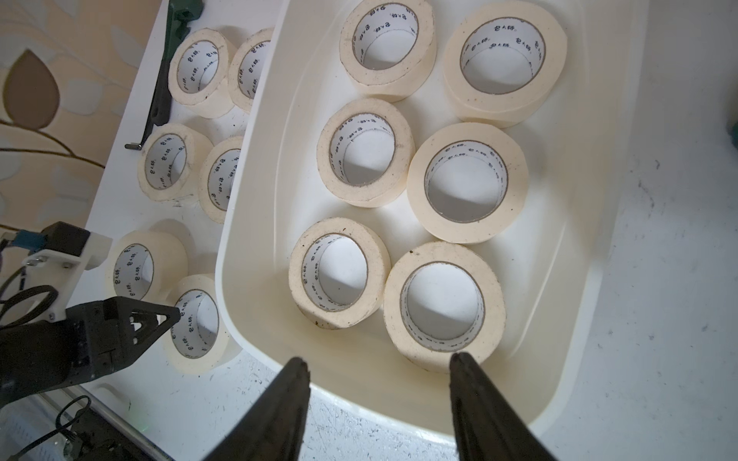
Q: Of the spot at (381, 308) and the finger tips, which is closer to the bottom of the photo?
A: the finger tips
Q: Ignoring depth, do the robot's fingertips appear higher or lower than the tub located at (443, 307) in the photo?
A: lower
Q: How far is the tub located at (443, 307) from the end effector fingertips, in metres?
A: 0.210 metres
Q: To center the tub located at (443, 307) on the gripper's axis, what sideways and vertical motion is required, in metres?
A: right by 0.077 metres; down by 0.116 metres
